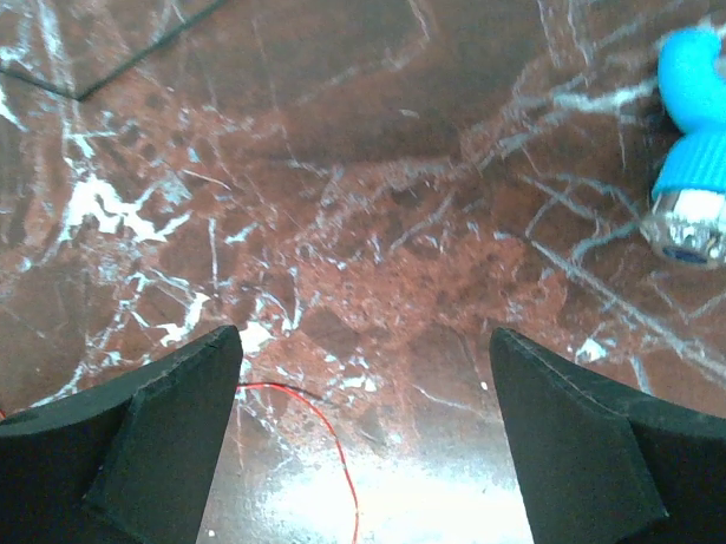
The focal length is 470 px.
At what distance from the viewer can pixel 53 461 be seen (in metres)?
0.062

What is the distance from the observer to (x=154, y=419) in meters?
0.090

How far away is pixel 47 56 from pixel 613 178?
32.5cm

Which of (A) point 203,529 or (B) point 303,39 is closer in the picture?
(B) point 303,39

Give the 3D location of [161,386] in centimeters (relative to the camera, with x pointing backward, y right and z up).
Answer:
(-9.3, -4.1, -2.3)

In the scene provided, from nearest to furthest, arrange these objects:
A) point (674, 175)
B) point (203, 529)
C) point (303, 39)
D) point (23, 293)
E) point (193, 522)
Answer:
point (193, 522) → point (674, 175) → point (303, 39) → point (203, 529) → point (23, 293)

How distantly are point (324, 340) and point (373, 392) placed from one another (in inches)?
1.47

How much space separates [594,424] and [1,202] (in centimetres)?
35.8

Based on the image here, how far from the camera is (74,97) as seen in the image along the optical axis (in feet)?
0.914

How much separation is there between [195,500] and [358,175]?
166 mm

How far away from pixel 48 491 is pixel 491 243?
0.192m

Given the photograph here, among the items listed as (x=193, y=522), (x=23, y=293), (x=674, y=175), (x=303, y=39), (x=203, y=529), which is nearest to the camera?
(x=193, y=522)

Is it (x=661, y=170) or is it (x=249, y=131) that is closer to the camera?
(x=661, y=170)

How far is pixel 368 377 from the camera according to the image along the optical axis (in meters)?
0.238

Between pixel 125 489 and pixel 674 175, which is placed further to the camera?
pixel 674 175

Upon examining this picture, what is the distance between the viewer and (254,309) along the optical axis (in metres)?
0.254

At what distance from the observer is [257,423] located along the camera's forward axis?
257mm

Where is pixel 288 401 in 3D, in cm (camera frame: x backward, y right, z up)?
(-25.1, -4.0, -7.1)

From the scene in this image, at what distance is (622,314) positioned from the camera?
0.670 feet

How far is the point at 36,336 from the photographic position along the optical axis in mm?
298

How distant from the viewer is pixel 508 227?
0.216 m

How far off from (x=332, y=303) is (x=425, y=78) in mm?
120

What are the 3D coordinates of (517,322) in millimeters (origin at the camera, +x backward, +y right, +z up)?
(-217, 73, -24)
